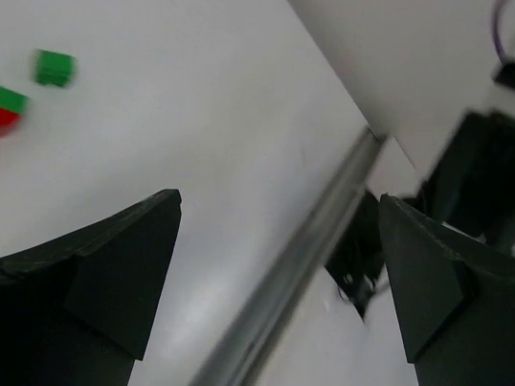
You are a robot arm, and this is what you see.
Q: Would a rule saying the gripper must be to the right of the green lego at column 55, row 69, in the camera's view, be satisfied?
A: yes
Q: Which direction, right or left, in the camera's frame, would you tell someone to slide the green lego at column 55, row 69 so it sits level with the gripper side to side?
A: right
